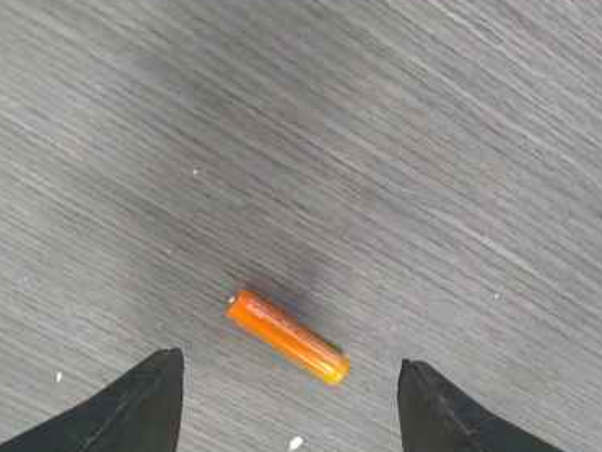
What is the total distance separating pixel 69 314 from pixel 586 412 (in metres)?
0.180

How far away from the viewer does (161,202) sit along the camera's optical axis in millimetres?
195

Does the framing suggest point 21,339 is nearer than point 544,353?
Yes

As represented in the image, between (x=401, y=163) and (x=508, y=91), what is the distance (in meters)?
0.040

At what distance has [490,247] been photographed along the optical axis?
20.9cm

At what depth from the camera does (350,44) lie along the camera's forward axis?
19.6 centimetres

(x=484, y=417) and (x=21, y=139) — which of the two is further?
(x=21, y=139)

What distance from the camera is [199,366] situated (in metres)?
0.203

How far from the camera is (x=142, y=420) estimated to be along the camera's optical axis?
0.108 meters

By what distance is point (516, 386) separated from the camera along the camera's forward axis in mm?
217

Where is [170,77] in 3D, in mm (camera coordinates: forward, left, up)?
(191, 38, 43)

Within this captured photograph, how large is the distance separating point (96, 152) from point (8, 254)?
4.1 cm

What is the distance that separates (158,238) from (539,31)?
13.3cm

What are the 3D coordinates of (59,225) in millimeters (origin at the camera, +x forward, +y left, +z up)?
(192, 73, 0)

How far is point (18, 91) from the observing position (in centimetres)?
18.6

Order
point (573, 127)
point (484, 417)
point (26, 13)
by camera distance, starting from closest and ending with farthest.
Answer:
point (484, 417), point (26, 13), point (573, 127)

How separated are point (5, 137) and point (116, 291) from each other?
5.5cm

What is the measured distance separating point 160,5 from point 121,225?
64mm

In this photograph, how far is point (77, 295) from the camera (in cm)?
19.5

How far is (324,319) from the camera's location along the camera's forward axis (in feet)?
0.675

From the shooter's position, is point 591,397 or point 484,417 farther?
point 591,397

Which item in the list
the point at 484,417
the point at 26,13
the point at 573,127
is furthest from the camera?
the point at 573,127

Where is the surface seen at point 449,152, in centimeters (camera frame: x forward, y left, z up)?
(20.3, -4.7, 2.3)
